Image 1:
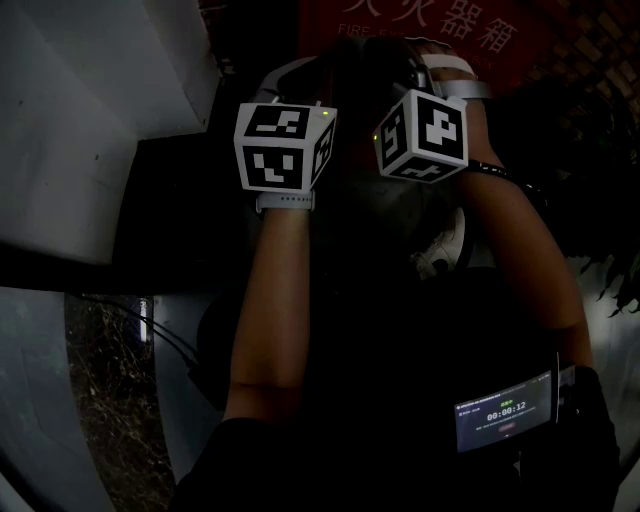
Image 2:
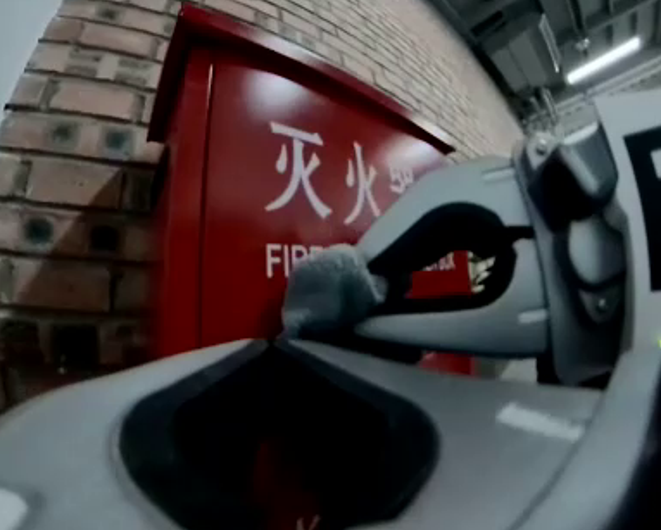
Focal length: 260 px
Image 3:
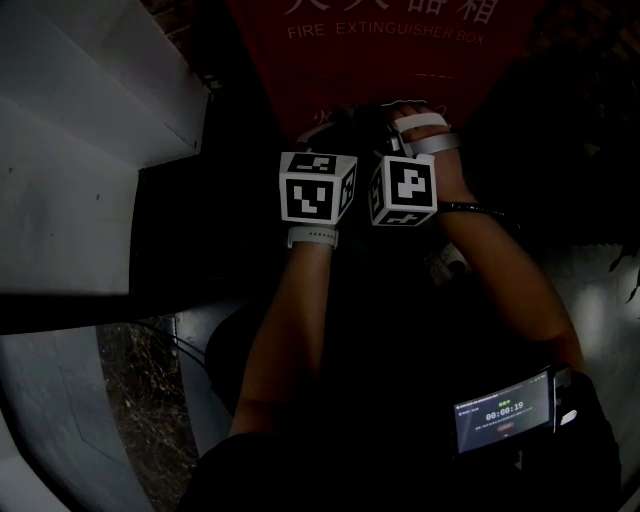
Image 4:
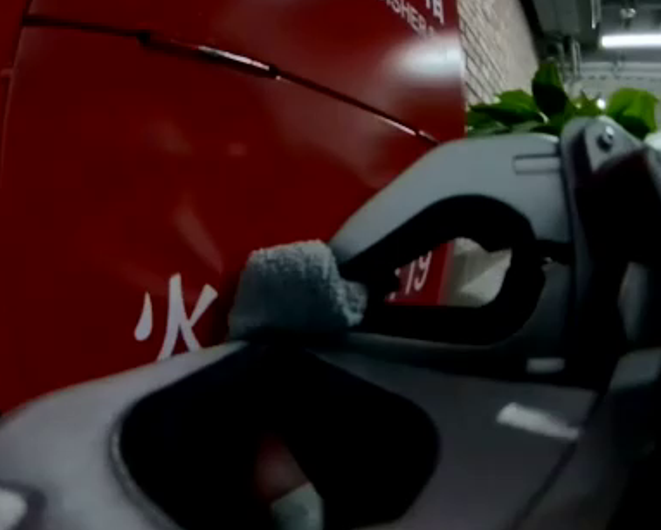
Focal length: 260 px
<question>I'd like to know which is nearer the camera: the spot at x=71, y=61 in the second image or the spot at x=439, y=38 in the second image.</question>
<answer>the spot at x=71, y=61 in the second image</answer>
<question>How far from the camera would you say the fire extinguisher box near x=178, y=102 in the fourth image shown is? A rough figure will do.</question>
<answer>about 6 centimetres</answer>
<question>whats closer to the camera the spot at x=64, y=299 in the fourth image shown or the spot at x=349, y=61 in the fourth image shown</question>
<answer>the spot at x=64, y=299 in the fourth image shown</answer>
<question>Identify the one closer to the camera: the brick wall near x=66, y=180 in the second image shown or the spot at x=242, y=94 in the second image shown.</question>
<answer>the spot at x=242, y=94 in the second image shown</answer>
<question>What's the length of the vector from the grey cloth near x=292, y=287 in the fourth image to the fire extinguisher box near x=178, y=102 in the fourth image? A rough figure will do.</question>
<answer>about 7 centimetres</answer>
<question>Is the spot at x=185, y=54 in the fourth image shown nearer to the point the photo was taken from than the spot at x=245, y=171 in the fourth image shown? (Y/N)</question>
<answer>Y</answer>
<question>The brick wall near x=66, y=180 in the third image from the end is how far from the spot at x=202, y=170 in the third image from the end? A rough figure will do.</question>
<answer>about 24 centimetres</answer>
